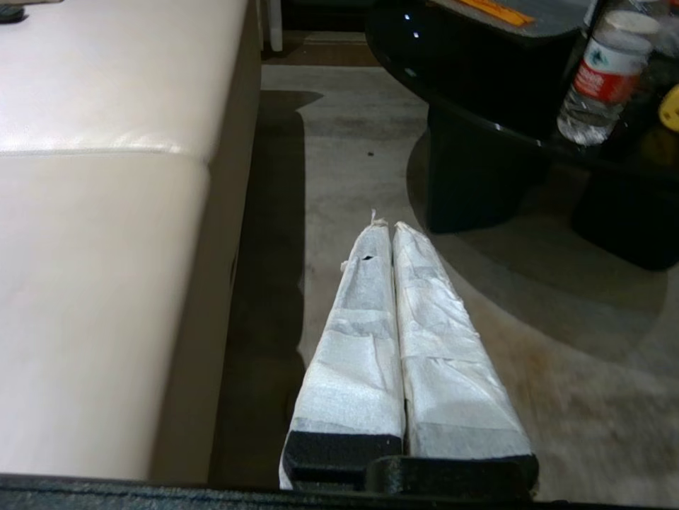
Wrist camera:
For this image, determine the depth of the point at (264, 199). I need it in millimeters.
1163 mm
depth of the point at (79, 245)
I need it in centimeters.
43.3 cm
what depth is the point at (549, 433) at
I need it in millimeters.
760 mm
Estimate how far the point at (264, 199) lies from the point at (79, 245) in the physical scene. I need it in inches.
29.3 in
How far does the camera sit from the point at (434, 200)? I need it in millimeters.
1016 mm
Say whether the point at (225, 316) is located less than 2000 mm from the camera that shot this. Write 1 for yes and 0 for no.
1
